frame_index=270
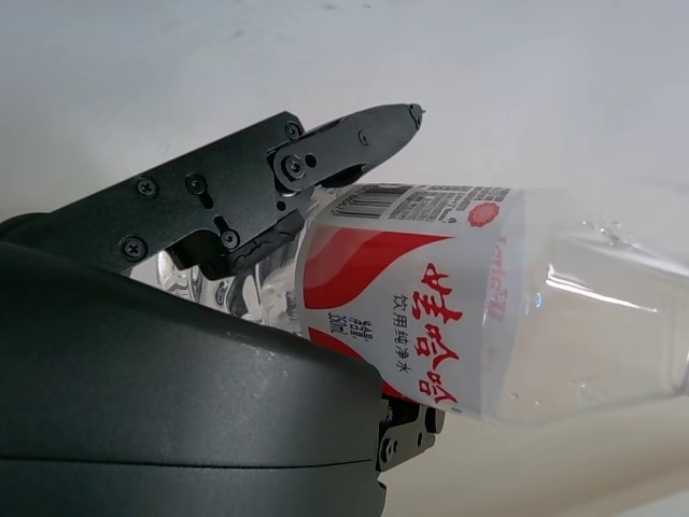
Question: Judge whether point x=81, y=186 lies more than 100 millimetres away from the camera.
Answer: yes

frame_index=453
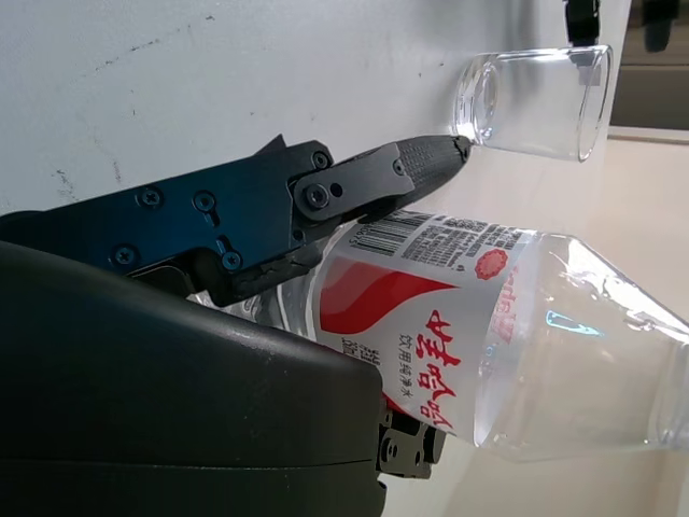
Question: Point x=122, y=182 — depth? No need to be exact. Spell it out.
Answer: one hundred thirty millimetres

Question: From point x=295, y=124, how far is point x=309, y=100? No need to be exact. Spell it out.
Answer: thirteen millimetres

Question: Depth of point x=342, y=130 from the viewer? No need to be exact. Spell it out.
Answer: two hundred one millimetres

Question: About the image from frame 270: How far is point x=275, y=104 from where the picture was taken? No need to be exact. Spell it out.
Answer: two hundred five millimetres

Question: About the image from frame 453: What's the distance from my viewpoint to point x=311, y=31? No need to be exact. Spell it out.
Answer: one hundred seventy millimetres

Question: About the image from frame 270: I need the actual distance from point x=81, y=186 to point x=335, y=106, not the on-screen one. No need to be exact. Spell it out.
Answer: one hundred twenty-four millimetres

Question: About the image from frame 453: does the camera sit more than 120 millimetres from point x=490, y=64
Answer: yes

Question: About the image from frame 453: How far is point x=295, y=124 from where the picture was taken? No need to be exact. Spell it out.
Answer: one hundred seventy-eight millimetres

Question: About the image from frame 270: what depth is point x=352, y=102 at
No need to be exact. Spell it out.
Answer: two hundred twenty-three millimetres

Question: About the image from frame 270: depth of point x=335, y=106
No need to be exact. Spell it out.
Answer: two hundred nineteen millimetres

